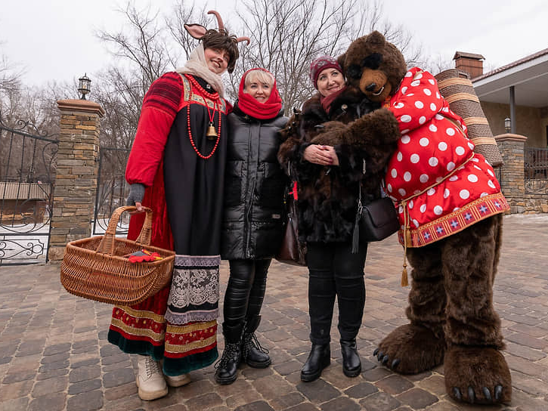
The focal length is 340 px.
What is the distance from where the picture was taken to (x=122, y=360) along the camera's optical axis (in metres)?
2.41

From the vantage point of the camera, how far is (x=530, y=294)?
12.2ft

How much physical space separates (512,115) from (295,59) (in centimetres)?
1099

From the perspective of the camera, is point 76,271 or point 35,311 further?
point 35,311

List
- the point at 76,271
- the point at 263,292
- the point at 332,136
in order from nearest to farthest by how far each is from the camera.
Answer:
the point at 76,271 → the point at 332,136 → the point at 263,292

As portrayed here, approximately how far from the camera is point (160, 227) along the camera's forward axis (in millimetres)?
1985

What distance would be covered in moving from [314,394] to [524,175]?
14.3 meters

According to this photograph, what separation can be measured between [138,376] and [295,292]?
2.42m

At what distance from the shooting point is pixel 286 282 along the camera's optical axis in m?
4.66

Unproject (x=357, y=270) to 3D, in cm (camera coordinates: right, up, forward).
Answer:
(50, -39, 205)

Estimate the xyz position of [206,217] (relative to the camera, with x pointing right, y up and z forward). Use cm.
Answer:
(-38, -7, 196)

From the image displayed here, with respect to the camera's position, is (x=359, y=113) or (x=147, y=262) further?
(x=359, y=113)

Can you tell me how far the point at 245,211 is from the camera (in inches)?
81.5

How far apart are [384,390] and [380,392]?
3 cm

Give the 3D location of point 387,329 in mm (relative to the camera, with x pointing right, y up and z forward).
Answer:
(947, -1032, 2867)

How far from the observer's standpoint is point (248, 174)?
2.10m

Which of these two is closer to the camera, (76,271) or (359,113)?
(76,271)

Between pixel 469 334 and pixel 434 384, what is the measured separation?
0.41 metres

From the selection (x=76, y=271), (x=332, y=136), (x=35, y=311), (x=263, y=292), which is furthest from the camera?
(x=35, y=311)

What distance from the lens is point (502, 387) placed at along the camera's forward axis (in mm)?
1647

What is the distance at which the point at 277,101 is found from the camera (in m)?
2.25

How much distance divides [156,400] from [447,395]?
5.16 feet

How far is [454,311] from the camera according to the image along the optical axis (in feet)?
5.99
